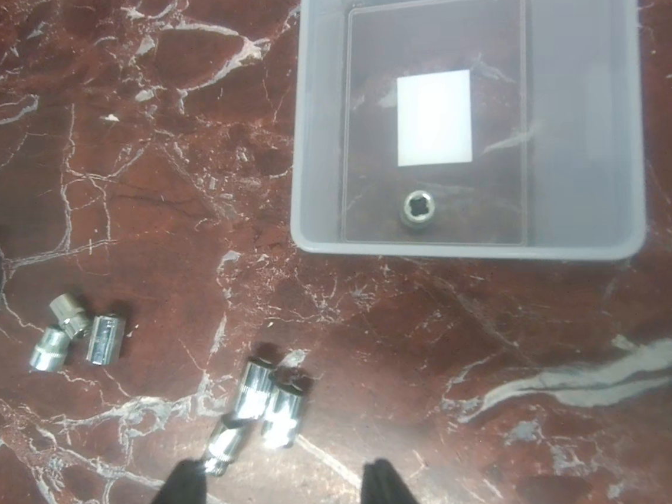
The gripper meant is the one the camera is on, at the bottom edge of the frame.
Lateral shift needed to align the end effector with the white label at pixel (433, 97)? In millimetres, please. A rough figure will do. Don't use digits.

seventy-eight millimetres to the right

what is distance of the white label at pixel (433, 97) to the camera
In millimetres, please. A rough figure will do. Don't use digits.

two hundred seven millimetres

Is the short socket at pixel (72, 318) left or right of the gripper, and by how much? In millimetres, please. A rough figure will do. Don't use digits.

one hundred twenty-six millimetres to the left

Along the gripper's pointing direction, would the short socket at pixel (72, 318) lie beyond a 200 millimetres advance?

no

Does pointing the jaws straight at the white label at pixel (433, 97) require an upward or a downward shift in the gripper camera image?

up

